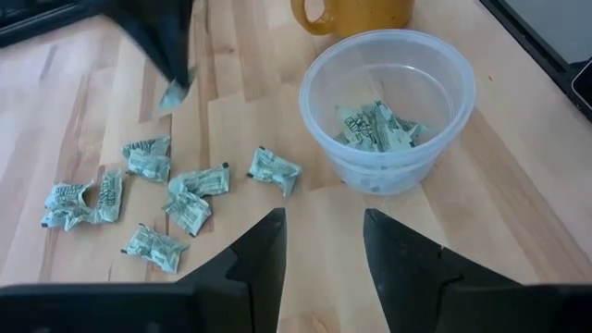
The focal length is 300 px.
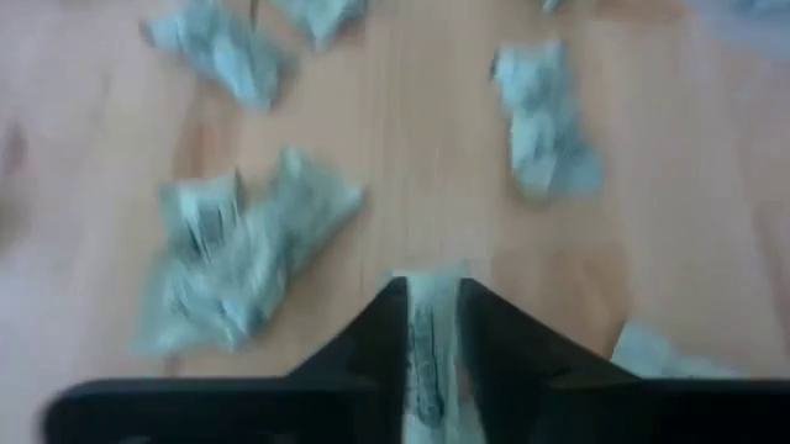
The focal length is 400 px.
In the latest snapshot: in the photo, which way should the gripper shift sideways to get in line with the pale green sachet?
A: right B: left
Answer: B
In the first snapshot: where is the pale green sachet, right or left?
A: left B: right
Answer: A
